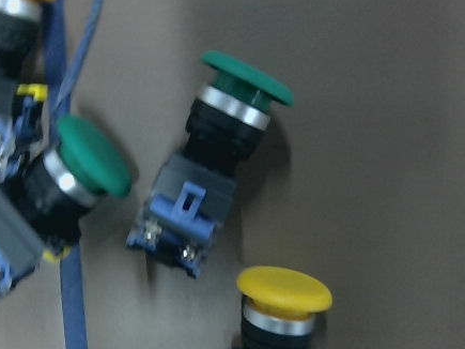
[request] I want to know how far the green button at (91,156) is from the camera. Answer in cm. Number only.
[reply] 17.7
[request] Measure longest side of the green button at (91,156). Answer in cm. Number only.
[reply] 3.6
